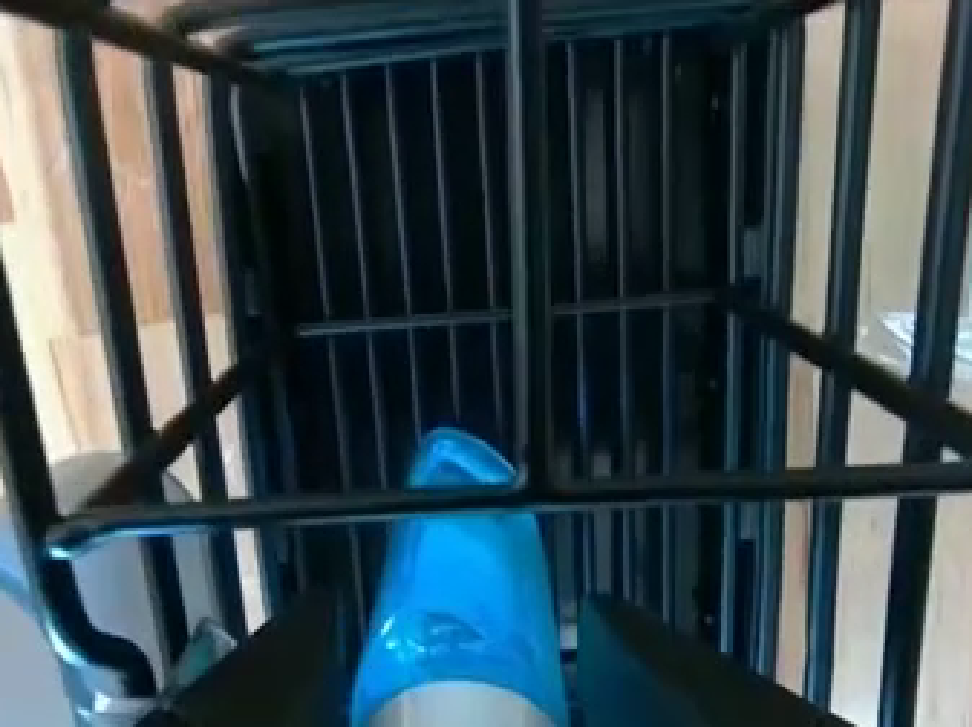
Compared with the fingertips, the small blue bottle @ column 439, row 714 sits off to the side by 4 millimetres left.
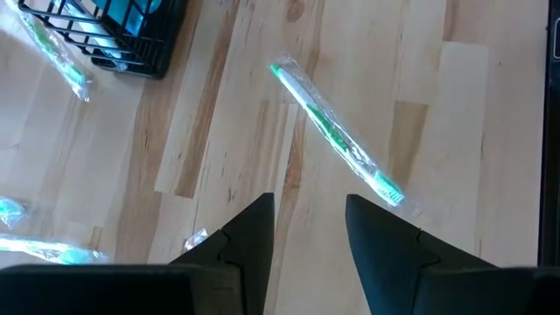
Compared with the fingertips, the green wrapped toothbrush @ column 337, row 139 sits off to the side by 42 millimetres right.
